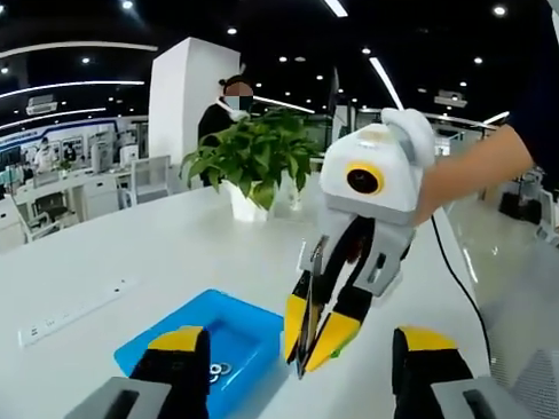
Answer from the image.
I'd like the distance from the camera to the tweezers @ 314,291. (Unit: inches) Its depth is about 6.4 in.
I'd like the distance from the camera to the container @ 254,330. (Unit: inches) Its depth is about 10.8 in.
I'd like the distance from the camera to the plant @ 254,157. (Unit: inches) Its depth is about 23.6 in.
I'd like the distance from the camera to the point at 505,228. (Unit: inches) Its depth is about 110.8 in.
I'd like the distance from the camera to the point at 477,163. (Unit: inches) Its depth is about 7.4 in.
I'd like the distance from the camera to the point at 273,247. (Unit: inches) Its depth is about 21.9 in.
